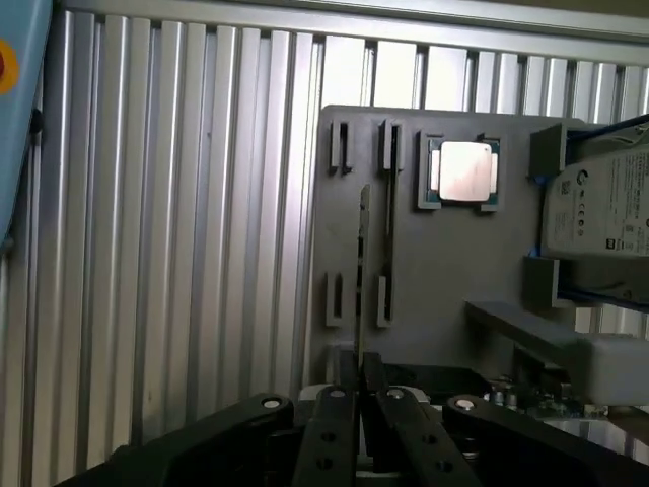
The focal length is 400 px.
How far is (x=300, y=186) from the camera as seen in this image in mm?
301

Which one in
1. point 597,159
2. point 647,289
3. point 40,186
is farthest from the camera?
point 40,186

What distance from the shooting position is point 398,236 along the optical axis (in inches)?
11.71

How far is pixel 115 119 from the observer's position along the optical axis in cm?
29.1

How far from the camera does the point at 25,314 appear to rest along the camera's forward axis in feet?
0.952

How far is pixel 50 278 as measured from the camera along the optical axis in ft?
0.954

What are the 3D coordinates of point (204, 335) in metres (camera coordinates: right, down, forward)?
(-0.090, 0.066, 0.300)

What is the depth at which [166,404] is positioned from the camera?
0.985 feet

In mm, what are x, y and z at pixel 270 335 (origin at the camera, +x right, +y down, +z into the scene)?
(-41, 66, 304)

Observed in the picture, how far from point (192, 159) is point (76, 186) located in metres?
0.086

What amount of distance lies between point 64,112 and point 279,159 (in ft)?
0.521

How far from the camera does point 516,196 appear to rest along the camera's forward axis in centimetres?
30.2

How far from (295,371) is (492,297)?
0.161 metres

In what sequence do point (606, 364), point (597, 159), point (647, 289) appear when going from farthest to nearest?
1. point (597, 159)
2. point (647, 289)
3. point (606, 364)

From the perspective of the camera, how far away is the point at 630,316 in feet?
1.055

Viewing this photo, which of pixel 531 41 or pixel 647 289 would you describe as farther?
pixel 531 41

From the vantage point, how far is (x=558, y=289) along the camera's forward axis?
0.278m

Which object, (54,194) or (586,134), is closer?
(586,134)

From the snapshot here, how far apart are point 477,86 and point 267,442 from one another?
301 millimetres

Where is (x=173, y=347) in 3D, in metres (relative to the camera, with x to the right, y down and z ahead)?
(-0.112, 0.075, 0.299)

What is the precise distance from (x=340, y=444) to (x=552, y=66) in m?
0.341

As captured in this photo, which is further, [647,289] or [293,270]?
[293,270]

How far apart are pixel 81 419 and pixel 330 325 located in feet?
0.661
